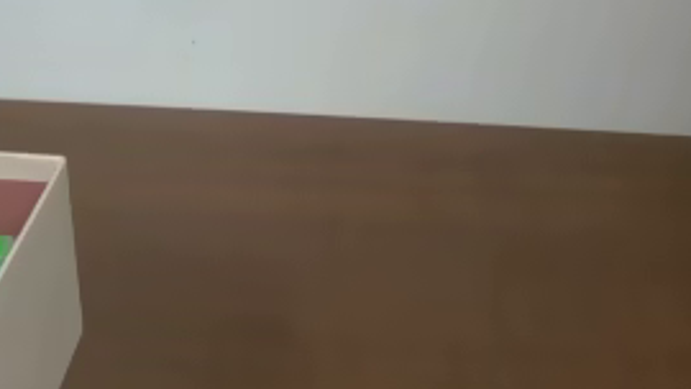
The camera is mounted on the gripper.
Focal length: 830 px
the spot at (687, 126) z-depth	65 cm
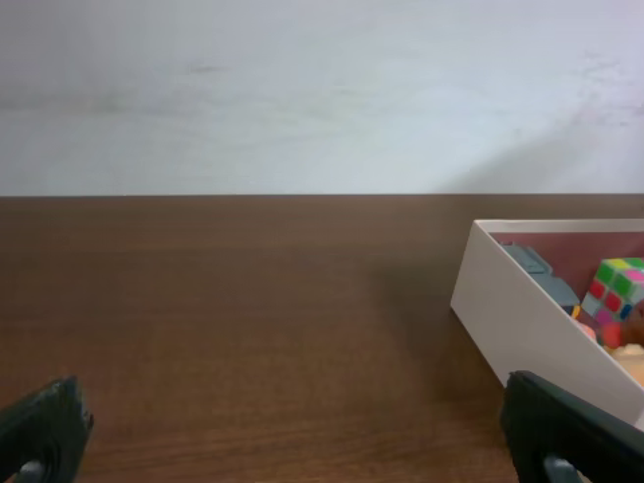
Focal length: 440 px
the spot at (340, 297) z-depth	43 cm
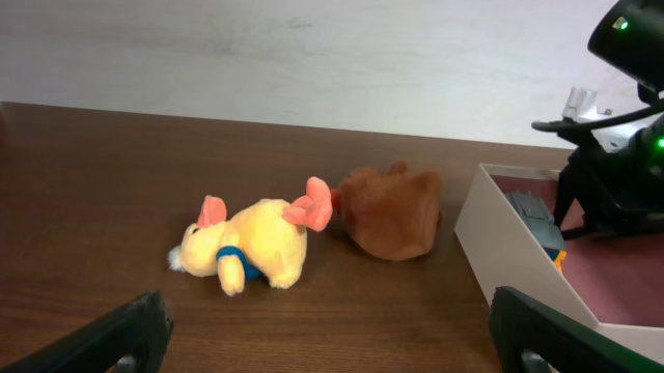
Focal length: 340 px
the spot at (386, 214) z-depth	33 cm
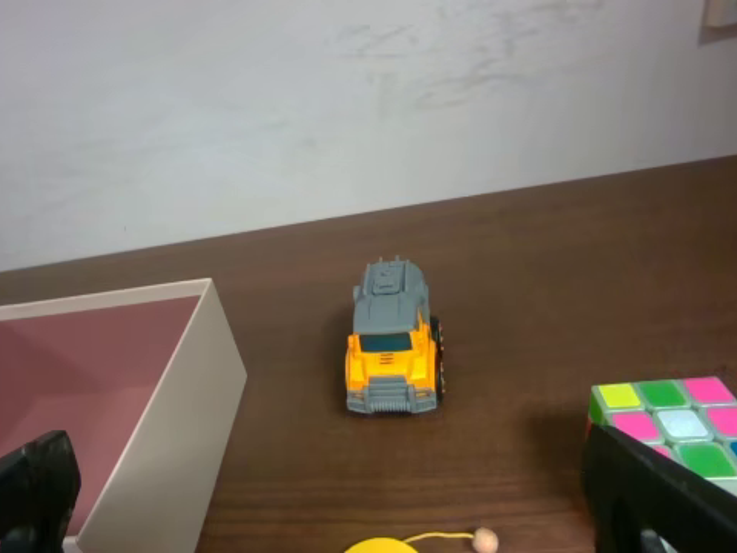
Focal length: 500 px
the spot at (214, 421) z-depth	31 cm
